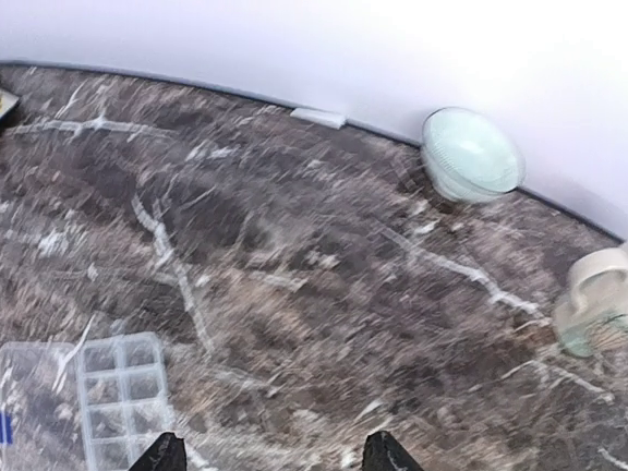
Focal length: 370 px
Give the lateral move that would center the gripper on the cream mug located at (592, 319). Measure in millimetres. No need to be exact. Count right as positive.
+284
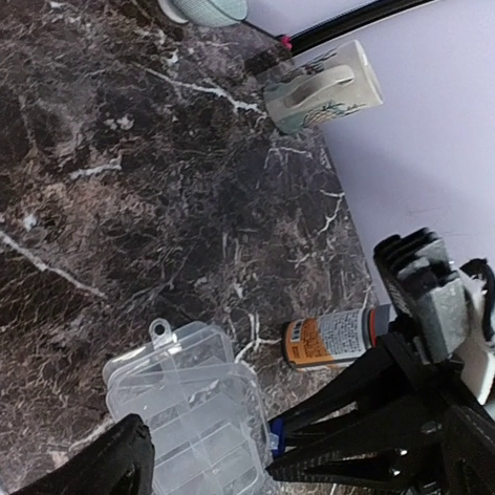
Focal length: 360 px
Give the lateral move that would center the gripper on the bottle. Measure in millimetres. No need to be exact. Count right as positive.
+33
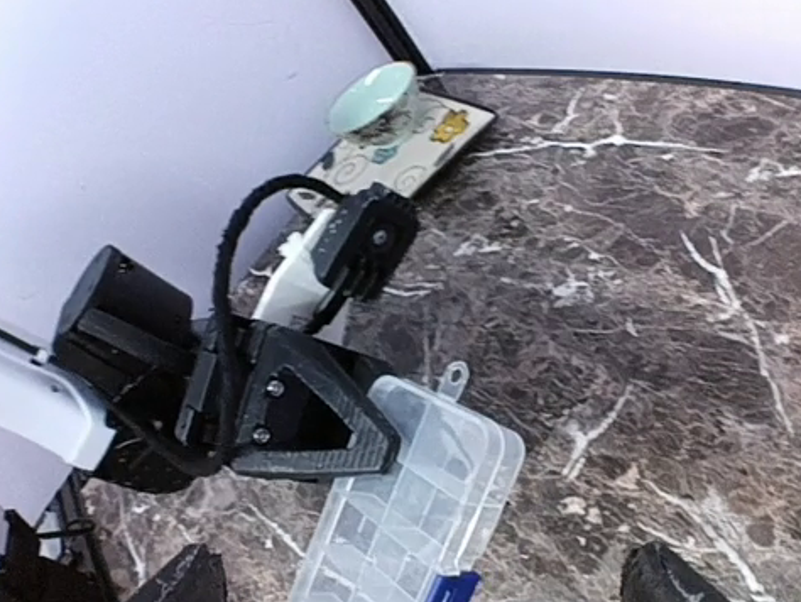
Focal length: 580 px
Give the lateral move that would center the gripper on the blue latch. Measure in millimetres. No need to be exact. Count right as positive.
+9
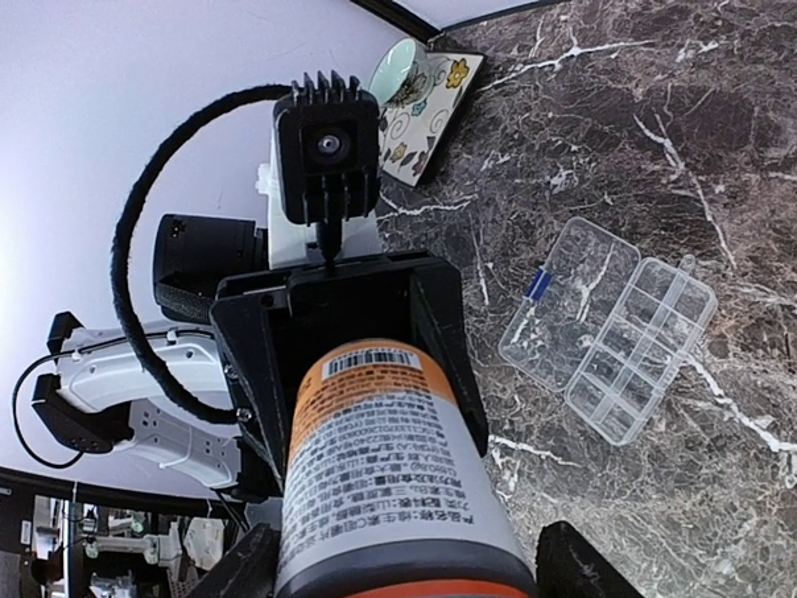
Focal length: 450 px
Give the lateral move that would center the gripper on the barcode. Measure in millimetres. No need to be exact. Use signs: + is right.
-13
